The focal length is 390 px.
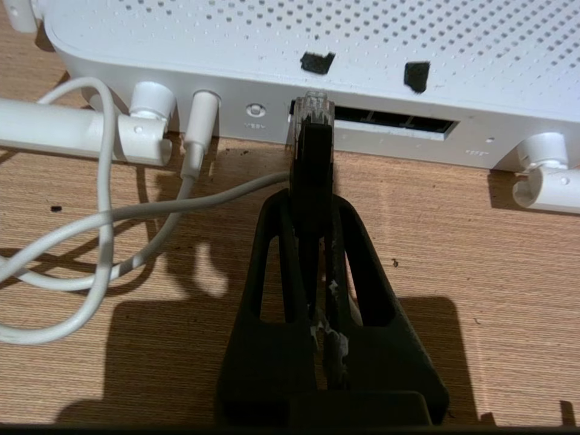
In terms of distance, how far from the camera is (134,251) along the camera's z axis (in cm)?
12.6

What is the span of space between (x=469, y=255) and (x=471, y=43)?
0.070 metres

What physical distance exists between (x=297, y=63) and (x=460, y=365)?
4.18 inches

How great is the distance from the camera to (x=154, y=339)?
116 mm

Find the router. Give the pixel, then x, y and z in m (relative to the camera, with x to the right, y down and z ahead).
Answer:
(490, 66), at (0.062, -0.047, 0.124)

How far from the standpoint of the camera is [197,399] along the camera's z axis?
0.364 ft

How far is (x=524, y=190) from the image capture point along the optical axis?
0.131 metres

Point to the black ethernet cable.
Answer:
(312, 150)

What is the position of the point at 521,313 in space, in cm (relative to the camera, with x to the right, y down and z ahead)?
(7.7, 3.2, 13.3)

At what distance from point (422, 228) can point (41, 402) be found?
5.18 inches

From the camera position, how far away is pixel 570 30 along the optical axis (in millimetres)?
133

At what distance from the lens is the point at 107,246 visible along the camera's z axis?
9.7 centimetres

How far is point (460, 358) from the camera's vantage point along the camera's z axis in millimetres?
125

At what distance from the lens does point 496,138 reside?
0.434 feet

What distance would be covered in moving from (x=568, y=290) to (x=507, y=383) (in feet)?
0.135

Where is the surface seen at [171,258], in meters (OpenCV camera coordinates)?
(-0.038, 0.013, 0.125)
